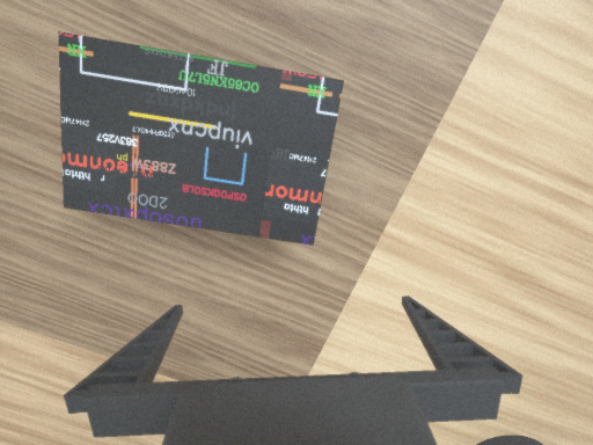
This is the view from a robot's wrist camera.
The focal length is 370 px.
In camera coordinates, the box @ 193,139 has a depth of 0.190 m.
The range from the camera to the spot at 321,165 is 0.194 m.
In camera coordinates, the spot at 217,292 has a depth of 0.277 m.
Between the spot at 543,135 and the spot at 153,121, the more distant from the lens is the spot at 543,135.
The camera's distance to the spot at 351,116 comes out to 0.239 m.
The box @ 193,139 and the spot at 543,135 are 0.221 m apart.
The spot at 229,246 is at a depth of 0.266 m.
